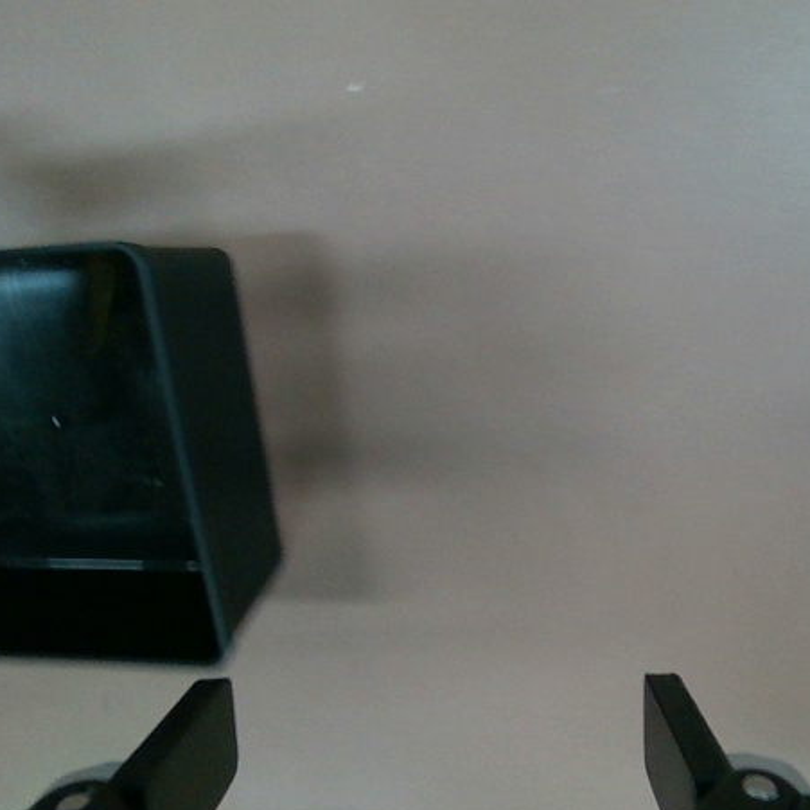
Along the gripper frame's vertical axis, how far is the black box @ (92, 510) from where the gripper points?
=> down: 0.03m
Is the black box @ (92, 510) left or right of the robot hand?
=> left
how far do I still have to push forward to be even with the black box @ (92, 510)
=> 0.31m
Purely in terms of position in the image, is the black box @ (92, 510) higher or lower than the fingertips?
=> higher
